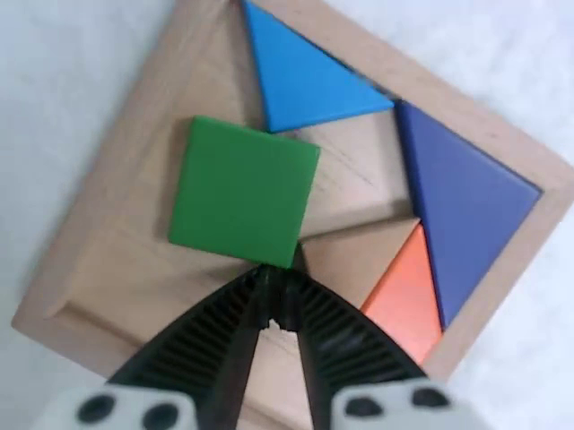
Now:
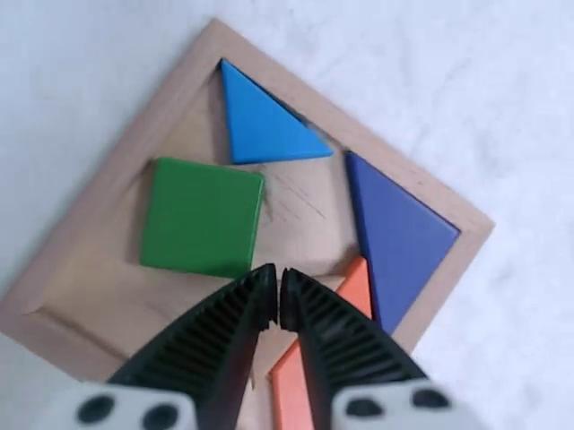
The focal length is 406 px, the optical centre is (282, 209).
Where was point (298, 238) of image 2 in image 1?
[340, 208]
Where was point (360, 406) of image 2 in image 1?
on the gripper
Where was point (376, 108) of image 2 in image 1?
[434, 41]
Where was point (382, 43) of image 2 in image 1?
out of view
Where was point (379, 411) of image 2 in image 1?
on the gripper
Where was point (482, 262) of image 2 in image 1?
[568, 226]
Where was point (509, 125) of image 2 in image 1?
out of view
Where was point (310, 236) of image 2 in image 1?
[355, 205]
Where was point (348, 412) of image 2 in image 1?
on the gripper
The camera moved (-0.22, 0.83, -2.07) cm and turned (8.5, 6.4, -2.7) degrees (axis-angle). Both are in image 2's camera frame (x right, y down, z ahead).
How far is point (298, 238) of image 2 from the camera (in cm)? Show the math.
Match in image 1: (340, 208)
Lens distortion: small
With the camera's turn undone = (340, 208) rotated by (-8.5, -6.4, 2.7) degrees = (293, 270)
Parallax in y = 270 - 238 = 32 px
Pixels from centre = 270 - 209 = 61 px
Depth = (focal length * move down - pixels from centre * move ahead) / parallax = (406 * 0.83 - 61 * (-2.07)) / 32 = (336.98 - (-126.27)) / 32 = 463.25 / 32 = 14.5 cm
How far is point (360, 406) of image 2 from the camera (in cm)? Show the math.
Match in image 1: it moves with the camera, so can't triangulate
Estimated depth ≈ 7.2 cm
